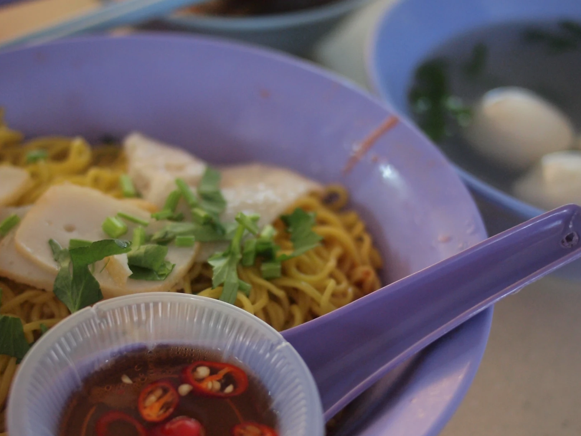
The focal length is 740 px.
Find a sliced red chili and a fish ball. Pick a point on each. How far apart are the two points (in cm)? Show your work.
Sliced red chili: pixel (216, 378), depth: about 16.9 cm
Fish ball: pixel (577, 188), depth: about 23.7 cm
Offset in the image plane: about 12.0 cm
Depth offset = 23.7 - 16.9 = 6.8 cm
Straight-line distance = sqrt(offset in the image plane^2 + depth offset^2) = sqrt(12.0^2 + 6.8^2) = 13.8 cm
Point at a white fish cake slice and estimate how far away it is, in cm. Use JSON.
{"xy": [69, 220], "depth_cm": 19.5}
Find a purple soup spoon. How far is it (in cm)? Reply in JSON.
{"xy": [435, 303], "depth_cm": 18.0}
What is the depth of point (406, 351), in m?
0.177
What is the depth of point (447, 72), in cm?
29.8
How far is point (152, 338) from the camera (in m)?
0.172
